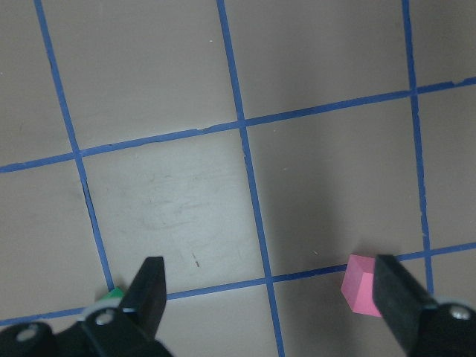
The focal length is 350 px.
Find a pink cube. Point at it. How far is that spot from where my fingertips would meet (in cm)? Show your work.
Where the fingertips would meet: at (269, 262), depth: about 15.9 cm
Pink cube: at (358, 285), depth: about 46.0 cm
Ahead = object depth - fingertip depth = 46.0 - 15.9 = 30.1 cm
Right of the fingertips: about 14.0 cm
Down from the fingertips: about 10.5 cm
Straight-line distance = sqrt(ahead^2 + right^2 + down^2) = sqrt(30.1^2 + 14.0^2 + 10.5^2) = 34.8 cm
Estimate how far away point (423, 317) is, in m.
0.106
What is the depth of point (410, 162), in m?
0.487
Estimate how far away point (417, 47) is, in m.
0.459
